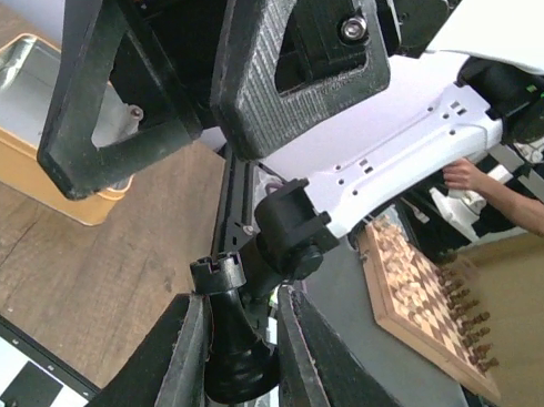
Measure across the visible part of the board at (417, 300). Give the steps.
Physical span ≈ 33.2 cm
Edge pixels: (359, 252), (494, 364)
Span in pixels = √((494 - 359)² + (364 - 252)²) = 175 px
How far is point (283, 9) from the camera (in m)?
0.094
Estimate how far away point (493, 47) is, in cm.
31.7
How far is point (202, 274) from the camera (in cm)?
8.9
